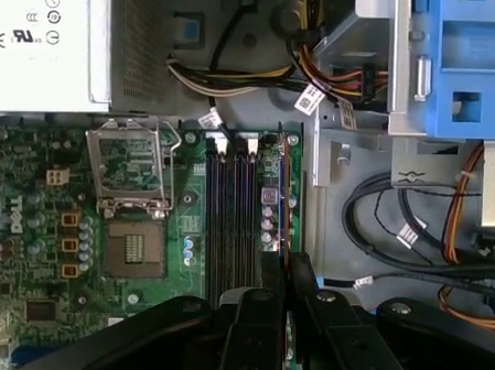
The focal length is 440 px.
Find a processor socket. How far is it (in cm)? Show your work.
Pixel: (135, 242)
Endpoints: (105, 249), (163, 249)
Size in the image = 163 - 105 = 58 px
Real size ~ 4.2 cm
Distance = focal length * real size / size in the image = 440 * 4.2 / 58 = 31.9 cm
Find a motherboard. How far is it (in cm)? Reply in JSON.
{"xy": [32, 231], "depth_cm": 30.9}
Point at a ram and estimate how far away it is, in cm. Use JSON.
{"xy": [281, 208], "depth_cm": 30.7}
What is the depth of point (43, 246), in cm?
30.9
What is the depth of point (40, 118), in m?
0.312
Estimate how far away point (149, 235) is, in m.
0.309
